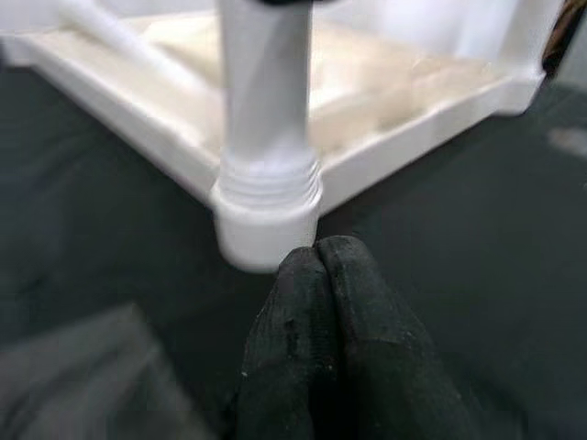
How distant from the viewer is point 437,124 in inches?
12.02

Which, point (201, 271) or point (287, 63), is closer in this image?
point (287, 63)

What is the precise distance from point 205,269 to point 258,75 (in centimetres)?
10.4

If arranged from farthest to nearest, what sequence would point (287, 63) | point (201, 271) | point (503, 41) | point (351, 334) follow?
1. point (503, 41)
2. point (201, 271)
3. point (287, 63)
4. point (351, 334)

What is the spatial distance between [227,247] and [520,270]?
166mm

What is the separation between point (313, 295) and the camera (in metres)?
0.069

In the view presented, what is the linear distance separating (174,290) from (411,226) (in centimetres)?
14.7

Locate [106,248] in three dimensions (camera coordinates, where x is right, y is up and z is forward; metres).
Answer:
(-0.109, -0.018, 0.214)

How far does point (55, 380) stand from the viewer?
15.1cm

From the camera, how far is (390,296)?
7.0 cm

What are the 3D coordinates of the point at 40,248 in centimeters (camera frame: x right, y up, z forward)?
(-14.7, -1.8, 21.4)

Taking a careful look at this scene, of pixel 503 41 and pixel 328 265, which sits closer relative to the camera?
pixel 328 265

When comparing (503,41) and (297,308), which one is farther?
(503,41)

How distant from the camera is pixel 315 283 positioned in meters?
0.072

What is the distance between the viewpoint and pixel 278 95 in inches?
6.14

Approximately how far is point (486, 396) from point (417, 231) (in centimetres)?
10.6

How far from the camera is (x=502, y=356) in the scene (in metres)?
0.167

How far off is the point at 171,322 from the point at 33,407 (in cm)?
5.8

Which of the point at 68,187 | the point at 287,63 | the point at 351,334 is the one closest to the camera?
the point at 351,334

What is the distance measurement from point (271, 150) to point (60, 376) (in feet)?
0.424

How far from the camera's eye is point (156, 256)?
20.9 centimetres

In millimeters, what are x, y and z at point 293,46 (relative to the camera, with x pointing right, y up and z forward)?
(-1, 68, 147)

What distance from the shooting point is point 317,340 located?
62 millimetres
